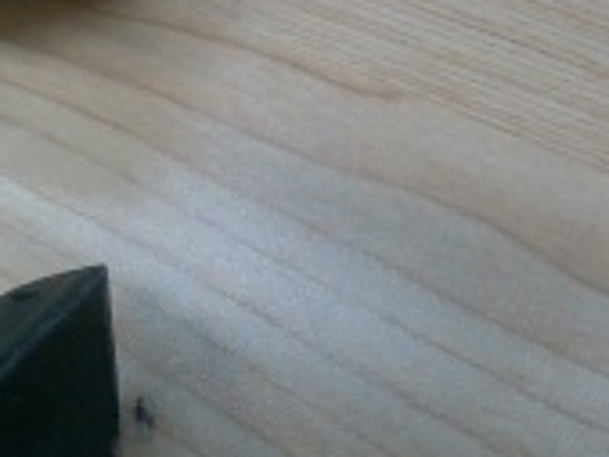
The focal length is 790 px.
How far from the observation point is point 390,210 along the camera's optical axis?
13.3cm

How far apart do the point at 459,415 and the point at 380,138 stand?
5.1cm

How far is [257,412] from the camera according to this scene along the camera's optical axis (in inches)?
4.71

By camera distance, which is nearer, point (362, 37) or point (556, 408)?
point (556, 408)

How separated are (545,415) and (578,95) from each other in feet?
0.20

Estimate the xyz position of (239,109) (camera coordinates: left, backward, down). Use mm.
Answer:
(12, -147, -22)

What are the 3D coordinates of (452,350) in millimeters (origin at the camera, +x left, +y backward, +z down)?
(-23, -120, 19)

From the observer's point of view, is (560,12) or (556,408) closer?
(556,408)

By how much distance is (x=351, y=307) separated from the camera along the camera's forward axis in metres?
0.13

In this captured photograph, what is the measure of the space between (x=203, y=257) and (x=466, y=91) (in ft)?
0.18

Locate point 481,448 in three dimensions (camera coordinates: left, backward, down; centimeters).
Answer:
(-2.6, -11.3, 3.3)

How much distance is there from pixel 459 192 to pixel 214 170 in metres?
0.04

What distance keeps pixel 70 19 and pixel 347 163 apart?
0.07 m

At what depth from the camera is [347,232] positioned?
132 mm

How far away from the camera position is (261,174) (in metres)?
0.14

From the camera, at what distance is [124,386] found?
0.12 m

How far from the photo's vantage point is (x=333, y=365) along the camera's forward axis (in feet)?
0.40

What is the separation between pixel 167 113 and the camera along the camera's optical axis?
0.487ft

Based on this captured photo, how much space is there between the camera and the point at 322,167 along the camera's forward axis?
139 millimetres

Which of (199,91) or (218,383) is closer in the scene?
(218,383)

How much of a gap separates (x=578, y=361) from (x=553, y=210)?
0.087 feet
